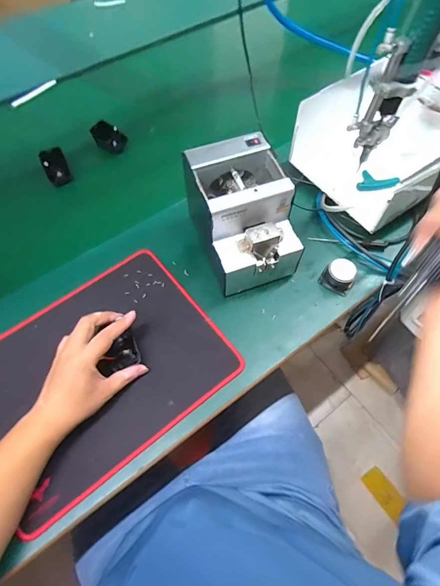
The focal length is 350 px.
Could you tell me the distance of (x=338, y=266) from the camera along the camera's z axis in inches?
21.85

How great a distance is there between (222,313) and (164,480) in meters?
0.292

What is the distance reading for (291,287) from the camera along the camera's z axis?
1.851ft

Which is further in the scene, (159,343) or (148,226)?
(148,226)

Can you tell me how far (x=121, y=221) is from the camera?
2.823 ft

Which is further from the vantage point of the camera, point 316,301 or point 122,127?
point 122,127

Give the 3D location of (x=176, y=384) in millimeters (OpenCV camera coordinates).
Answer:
(-62, 129, 488)

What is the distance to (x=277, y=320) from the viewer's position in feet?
1.774

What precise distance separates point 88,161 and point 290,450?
679mm

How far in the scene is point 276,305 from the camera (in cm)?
55.2

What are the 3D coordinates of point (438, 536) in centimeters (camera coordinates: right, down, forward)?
(18.5, 20.6, 29.2)

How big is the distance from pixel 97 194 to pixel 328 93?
19.96 inches

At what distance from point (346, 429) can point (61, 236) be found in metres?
1.036

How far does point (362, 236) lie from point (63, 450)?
1.836 ft

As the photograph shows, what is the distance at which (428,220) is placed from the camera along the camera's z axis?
33.2 centimetres

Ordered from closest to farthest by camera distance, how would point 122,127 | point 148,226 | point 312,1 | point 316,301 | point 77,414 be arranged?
point 77,414
point 316,301
point 148,226
point 122,127
point 312,1

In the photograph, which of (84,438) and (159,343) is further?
(159,343)

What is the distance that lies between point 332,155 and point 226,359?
41.8 cm

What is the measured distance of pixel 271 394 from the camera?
68.4 cm

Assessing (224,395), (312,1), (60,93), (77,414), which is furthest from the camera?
(312,1)

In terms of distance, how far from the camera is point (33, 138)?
0.805 metres

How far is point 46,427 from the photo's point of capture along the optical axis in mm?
405

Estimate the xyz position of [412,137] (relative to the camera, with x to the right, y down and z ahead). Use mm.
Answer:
(349, -281, 627)
